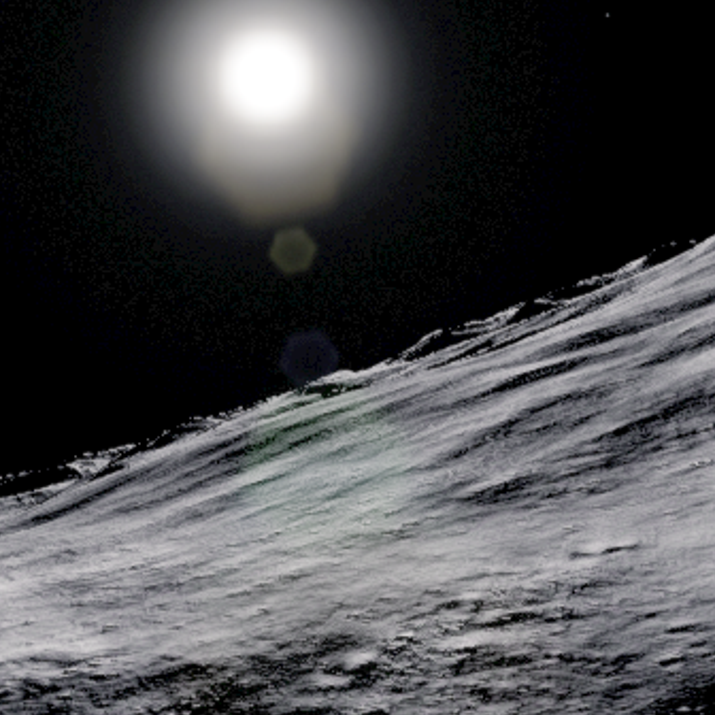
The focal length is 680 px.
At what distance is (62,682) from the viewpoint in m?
26.6

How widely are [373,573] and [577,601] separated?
10.2m

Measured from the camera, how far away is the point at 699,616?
727 inches

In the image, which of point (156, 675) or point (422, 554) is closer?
point (156, 675)

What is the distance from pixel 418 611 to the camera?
964 inches

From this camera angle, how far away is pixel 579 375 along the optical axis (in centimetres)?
6438

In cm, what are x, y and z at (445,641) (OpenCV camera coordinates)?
(253, 846, 2166)

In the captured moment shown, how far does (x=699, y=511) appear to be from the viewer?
2510cm

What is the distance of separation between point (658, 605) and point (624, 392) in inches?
1257

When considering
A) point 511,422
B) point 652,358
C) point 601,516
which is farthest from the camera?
point 652,358

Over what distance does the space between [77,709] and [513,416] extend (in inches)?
1521

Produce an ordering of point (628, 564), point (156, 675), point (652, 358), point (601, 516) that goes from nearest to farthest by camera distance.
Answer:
point (628, 564)
point (156, 675)
point (601, 516)
point (652, 358)

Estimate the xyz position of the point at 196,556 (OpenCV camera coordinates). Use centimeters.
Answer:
(-1019, 1227, 4291)

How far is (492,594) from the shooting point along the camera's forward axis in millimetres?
23956

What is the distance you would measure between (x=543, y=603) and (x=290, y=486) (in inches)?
1618

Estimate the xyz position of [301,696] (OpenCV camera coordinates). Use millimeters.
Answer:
(-1792, 9979, 21087)

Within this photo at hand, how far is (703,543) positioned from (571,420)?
2491 centimetres

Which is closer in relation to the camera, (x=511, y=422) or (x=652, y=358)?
(x=511, y=422)

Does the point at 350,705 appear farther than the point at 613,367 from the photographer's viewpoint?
No

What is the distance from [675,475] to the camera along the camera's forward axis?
30.0m

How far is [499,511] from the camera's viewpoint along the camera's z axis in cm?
3283

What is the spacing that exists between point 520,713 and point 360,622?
29.1 ft

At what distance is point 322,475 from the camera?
6087 cm
